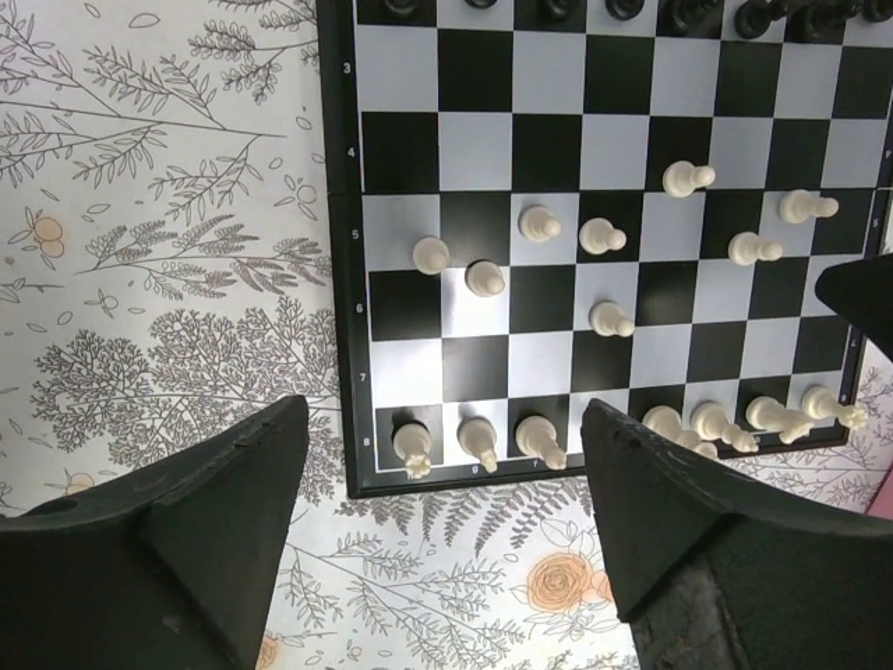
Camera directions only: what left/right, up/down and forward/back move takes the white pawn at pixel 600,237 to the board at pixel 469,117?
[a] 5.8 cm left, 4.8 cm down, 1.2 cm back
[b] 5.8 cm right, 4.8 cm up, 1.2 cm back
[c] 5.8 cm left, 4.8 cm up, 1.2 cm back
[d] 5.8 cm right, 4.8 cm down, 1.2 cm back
c

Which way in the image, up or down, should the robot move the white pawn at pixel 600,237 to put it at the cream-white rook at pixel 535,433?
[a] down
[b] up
a

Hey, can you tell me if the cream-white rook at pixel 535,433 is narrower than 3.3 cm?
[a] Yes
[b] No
a

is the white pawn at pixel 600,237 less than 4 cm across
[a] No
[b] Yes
b

